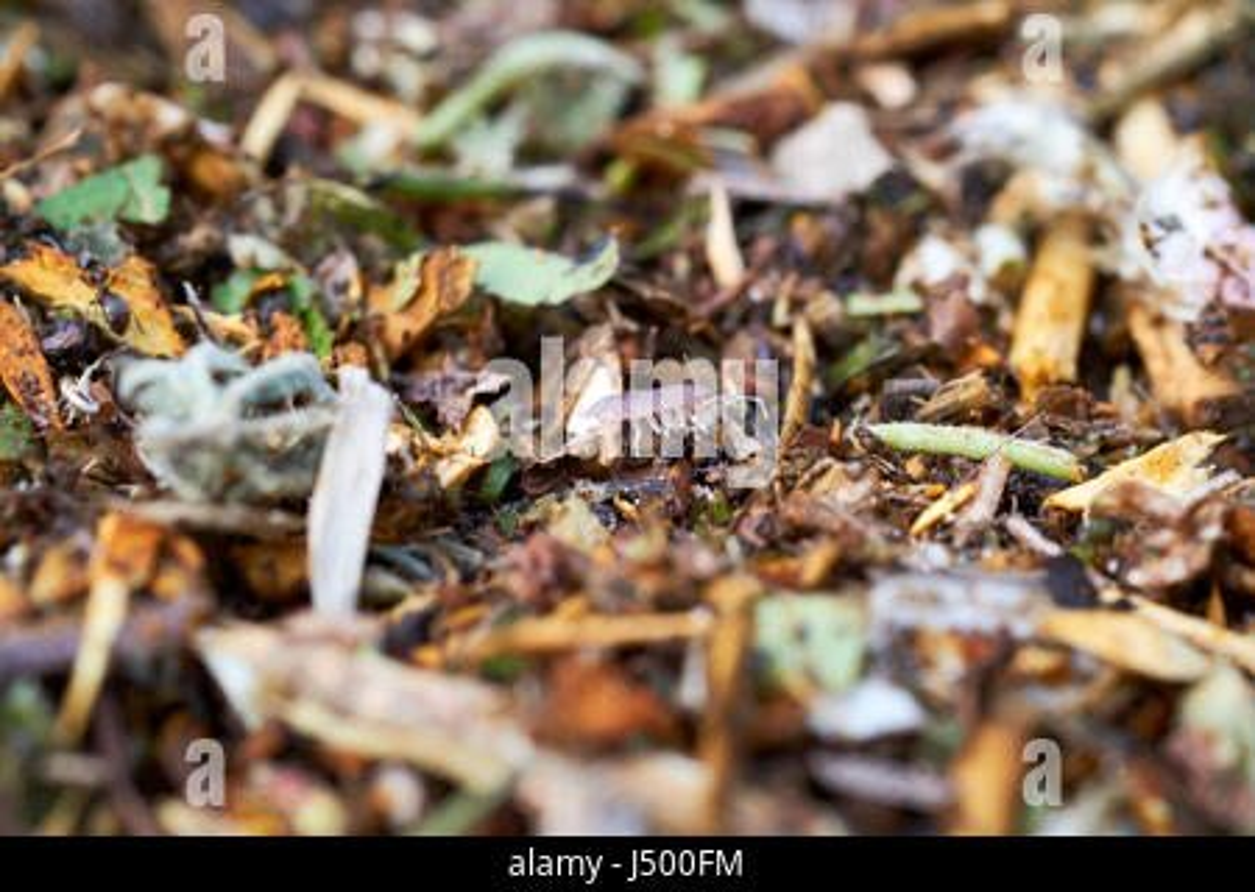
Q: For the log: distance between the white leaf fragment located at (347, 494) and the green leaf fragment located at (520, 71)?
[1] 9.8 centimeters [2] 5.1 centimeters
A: 2
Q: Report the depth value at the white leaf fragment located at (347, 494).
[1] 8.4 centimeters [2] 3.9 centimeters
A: 1
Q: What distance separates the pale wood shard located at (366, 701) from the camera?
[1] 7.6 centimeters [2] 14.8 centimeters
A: 1
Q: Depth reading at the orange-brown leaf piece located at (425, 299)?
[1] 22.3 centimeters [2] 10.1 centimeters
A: 2
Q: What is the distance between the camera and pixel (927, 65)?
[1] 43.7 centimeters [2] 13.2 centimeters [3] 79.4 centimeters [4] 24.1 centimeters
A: 2
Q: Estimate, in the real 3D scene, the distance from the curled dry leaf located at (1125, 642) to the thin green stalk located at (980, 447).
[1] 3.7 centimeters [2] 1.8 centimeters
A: 2
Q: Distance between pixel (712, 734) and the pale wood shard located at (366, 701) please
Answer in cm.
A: 1.6 centimeters.
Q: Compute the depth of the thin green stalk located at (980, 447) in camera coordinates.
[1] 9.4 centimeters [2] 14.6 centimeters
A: 1
